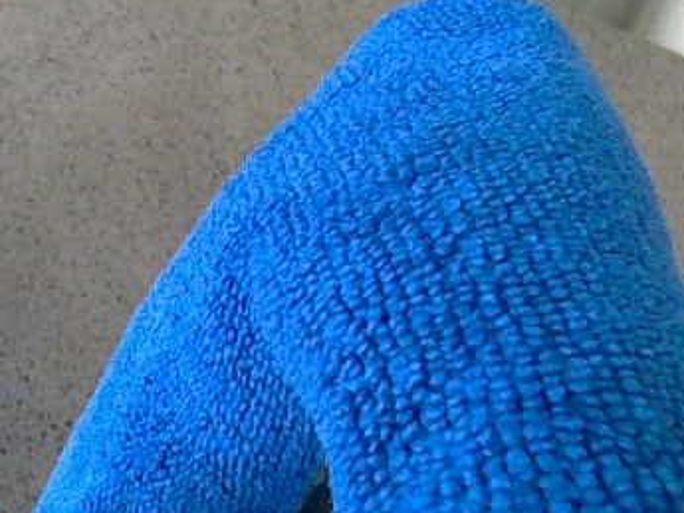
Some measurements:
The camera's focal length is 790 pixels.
Q1. Distance to the surface at (314,135) exceeds distance to the surface at (603,341) by how much? Use meters.
A1. The surface at (314,135) is 0.027 meters farther back.

Q2. Distance to the surface at (230,117) exceeds distance to the surface at (203,232) by how much? Use meters.
A2. The surface at (230,117) is 0.287 meters farther back.

Q3. Distance to the surface at (246,113) exceeds distance to the surface at (171,280) by how much? Use meters.
A3. The surface at (246,113) is 0.284 meters farther back.

Q4. Depth estimate for the surface at (225,486), please. Use meters.
A4. Its depth is about 0.099 meters.

Q5. how far away is the surface at (171,280) from the surface at (314,135)
Use meters.
A5. Looks like 0.030 meters.

Q6. What is the Euclidean distance between the surface at (230,117) and the surface at (246,113)? Use meters.
A6. approx 0.008 meters

